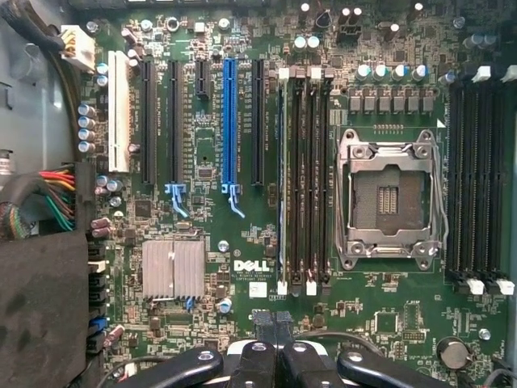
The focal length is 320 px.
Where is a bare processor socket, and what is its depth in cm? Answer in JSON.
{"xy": [390, 199], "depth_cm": 23.6}
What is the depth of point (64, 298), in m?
0.196
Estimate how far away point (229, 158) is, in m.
0.233
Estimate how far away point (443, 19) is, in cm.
23.2
